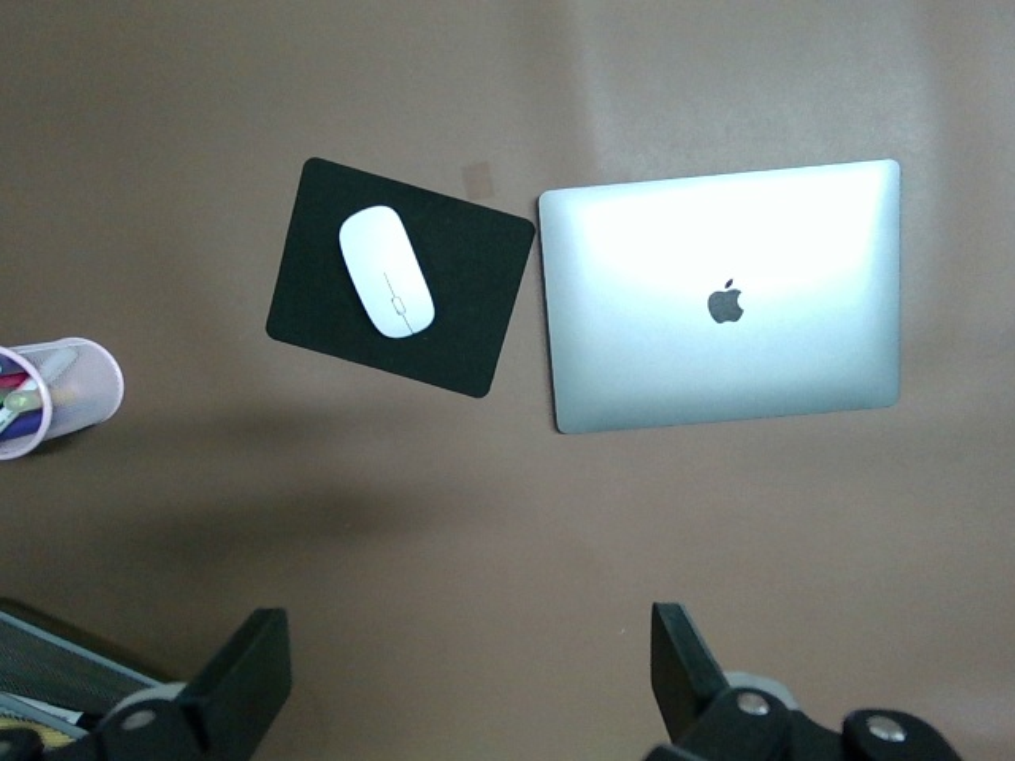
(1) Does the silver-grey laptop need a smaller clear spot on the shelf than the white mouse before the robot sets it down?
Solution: no
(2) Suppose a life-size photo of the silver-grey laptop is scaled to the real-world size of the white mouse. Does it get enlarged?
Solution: no
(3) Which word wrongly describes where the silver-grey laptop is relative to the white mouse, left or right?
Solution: left
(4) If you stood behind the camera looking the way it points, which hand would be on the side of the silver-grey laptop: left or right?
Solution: right
